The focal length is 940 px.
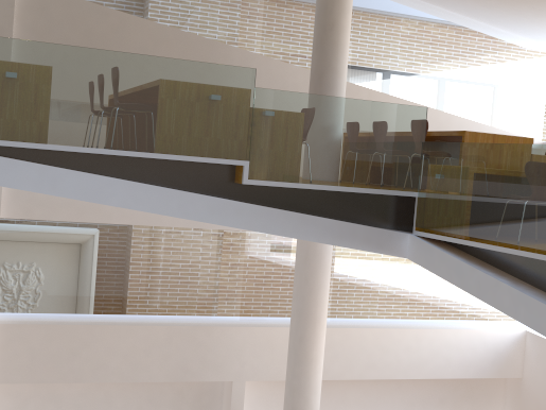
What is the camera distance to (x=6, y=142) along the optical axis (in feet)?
24.1

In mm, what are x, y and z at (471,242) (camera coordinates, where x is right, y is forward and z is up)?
(1609, 7527, -307)

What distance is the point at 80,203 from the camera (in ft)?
39.2

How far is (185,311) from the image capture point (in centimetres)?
1266

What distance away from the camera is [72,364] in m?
12.0

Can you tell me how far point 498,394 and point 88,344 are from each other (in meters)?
6.35

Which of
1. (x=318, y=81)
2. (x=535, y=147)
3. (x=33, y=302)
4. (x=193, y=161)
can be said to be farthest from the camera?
(x=33, y=302)

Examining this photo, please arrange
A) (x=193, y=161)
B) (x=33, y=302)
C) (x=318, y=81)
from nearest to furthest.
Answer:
(x=193, y=161) → (x=318, y=81) → (x=33, y=302)

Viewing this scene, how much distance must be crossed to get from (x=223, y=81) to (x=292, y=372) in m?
4.42

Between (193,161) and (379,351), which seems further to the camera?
(379,351)

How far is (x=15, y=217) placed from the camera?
38.5ft

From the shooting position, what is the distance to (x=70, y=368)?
12.0m

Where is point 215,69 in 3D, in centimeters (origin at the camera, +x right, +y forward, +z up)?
(-46, 776, 110)

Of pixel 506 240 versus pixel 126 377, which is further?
pixel 126 377

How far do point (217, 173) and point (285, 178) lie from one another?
1.92ft

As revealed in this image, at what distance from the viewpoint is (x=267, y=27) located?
12731mm

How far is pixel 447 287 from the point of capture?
1378 centimetres

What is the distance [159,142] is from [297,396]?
14.6 feet

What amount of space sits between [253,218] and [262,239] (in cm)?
496

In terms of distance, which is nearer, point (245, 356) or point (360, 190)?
point (360, 190)

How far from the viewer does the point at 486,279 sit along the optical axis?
7237mm

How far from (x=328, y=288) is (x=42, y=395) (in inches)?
161

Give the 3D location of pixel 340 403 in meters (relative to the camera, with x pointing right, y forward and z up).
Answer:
(0.98, 13.60, -2.87)
